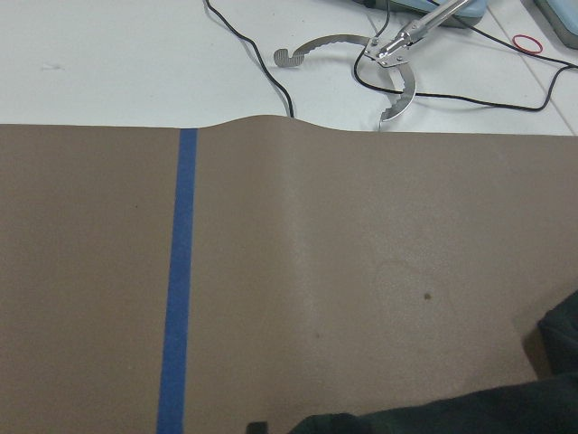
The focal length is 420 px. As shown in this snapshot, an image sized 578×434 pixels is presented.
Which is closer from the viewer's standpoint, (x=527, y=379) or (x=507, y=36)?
(x=527, y=379)

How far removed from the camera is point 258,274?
204 mm

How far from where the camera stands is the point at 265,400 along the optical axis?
0.17 m

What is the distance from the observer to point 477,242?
9.11 inches

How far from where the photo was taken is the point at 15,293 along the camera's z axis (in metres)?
0.19

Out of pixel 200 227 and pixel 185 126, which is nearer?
pixel 200 227

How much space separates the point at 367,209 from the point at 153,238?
11.5cm

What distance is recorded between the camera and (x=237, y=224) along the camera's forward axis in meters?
0.22

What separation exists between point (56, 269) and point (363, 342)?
14.5cm

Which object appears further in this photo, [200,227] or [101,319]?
[200,227]

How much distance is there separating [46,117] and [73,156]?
20.0cm

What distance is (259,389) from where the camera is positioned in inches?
6.86

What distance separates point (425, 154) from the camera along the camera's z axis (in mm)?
266

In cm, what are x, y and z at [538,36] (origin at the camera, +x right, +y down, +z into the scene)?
(35.1, -25.7, 58.8)

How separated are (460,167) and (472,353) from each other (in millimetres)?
119

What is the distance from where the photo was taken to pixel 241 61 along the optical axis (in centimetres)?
47.6

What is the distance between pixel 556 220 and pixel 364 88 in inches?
11.03

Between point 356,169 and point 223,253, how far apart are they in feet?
0.32

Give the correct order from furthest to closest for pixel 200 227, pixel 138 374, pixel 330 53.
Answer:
1. pixel 330 53
2. pixel 200 227
3. pixel 138 374

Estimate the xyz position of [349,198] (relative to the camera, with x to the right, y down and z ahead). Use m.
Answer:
(0.034, -0.012, 0.239)

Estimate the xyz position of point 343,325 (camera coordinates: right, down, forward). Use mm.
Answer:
(25, 49, 195)

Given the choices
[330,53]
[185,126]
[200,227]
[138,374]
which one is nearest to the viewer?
[138,374]

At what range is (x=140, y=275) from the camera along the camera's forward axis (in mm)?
198
